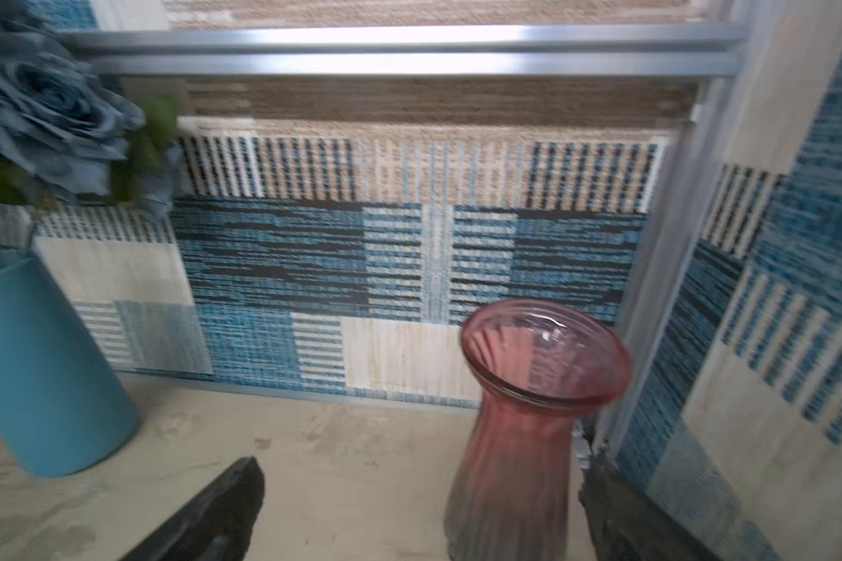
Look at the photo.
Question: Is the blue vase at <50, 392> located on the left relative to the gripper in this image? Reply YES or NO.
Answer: YES

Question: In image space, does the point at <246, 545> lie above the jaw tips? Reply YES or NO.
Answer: NO

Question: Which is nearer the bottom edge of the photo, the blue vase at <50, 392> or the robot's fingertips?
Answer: the robot's fingertips

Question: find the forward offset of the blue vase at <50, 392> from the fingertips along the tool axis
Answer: 18.9 cm

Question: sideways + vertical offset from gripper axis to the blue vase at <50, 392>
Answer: 35.9 cm left, 14.0 cm down

